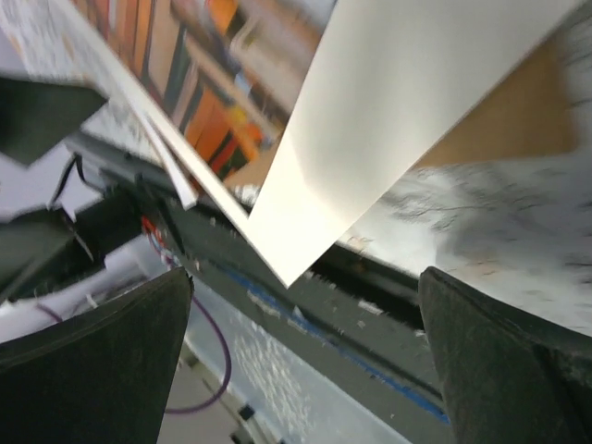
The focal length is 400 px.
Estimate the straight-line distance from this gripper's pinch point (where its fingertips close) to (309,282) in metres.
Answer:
0.104

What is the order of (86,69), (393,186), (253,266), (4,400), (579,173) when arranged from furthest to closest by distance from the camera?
(86,69) > (253,266) > (393,186) > (579,173) > (4,400)

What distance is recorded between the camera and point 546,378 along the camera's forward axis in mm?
69

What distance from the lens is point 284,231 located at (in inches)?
9.36

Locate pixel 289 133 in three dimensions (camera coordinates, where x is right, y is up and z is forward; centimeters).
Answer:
(-0.3, 3.9, 17.9)

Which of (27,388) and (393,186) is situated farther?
(393,186)

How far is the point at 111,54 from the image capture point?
291 millimetres

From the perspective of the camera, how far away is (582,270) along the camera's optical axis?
0.362 feet

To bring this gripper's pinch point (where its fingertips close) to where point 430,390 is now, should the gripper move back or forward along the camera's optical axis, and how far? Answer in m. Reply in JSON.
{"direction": "forward", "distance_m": 0.061}

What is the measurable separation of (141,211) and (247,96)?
325mm

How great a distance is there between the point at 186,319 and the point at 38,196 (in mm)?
674

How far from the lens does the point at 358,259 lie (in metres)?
0.202

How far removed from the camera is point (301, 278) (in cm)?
25.8

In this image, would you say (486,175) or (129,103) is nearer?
(486,175)

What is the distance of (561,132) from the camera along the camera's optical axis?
95mm

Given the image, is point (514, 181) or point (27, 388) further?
point (514, 181)

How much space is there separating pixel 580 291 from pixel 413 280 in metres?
0.072

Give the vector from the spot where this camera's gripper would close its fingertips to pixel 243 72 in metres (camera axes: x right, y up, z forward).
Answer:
(-0.026, 0.087, 0.030)

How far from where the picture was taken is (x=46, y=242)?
14.8 cm

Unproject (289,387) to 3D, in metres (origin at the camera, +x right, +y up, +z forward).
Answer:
(-0.006, -0.179, 0.430)

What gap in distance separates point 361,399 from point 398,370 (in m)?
0.075

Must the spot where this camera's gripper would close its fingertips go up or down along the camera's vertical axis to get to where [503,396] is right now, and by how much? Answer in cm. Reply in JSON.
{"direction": "down", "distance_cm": 1.7}

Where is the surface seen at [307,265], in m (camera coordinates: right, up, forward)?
(0.007, -0.026, 0.239)

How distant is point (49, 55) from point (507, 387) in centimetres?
51.6

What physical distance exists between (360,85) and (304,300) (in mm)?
172

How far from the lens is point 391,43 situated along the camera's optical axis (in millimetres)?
116

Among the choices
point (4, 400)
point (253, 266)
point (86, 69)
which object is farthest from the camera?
point (86, 69)
